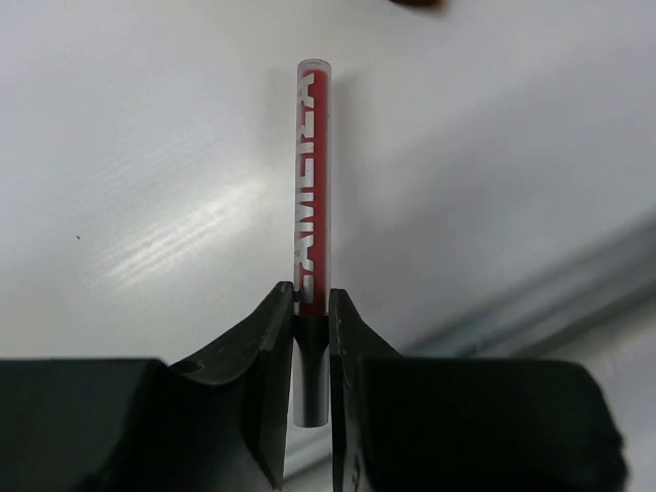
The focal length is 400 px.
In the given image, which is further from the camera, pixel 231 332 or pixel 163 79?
pixel 163 79

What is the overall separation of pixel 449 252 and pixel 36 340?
0.203 meters

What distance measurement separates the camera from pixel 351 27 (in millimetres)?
174

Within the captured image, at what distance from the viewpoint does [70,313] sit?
19.2cm

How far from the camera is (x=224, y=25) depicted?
6.86 inches

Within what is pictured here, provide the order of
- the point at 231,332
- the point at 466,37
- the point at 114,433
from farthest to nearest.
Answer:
the point at 466,37 > the point at 231,332 > the point at 114,433

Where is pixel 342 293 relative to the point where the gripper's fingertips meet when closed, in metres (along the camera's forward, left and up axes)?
(-0.015, -0.011, 0.002)

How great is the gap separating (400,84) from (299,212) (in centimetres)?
7.9

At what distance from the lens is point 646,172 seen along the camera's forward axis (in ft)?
0.592

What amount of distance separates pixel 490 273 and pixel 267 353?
13.7 centimetres

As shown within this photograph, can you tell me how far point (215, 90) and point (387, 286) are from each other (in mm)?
118

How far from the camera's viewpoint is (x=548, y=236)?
0.605ft

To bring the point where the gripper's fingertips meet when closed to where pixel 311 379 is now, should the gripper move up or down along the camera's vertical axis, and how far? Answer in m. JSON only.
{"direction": "down", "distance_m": 0.026}

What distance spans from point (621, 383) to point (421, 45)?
0.603 ft

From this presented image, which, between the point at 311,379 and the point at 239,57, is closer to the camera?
the point at 311,379

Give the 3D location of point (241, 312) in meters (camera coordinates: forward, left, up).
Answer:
(0.191, 0.041, -0.029)

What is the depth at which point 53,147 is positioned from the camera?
18.2cm

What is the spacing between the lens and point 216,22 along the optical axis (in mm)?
174

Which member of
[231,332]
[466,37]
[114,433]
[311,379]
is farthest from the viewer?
[466,37]

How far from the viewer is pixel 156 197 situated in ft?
0.604

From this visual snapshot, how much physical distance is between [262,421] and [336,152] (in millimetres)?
131

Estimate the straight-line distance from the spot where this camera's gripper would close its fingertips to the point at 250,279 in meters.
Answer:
0.049

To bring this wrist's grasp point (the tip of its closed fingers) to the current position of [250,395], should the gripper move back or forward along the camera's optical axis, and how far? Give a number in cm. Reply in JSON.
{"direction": "back", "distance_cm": 8.5}

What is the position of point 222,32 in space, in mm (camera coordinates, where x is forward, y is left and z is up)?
(175, 46, 95)

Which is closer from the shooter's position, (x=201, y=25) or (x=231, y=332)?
(x=231, y=332)

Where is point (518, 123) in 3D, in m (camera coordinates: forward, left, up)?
(0.178, -0.085, 0.056)

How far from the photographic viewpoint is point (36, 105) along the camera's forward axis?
0.179m
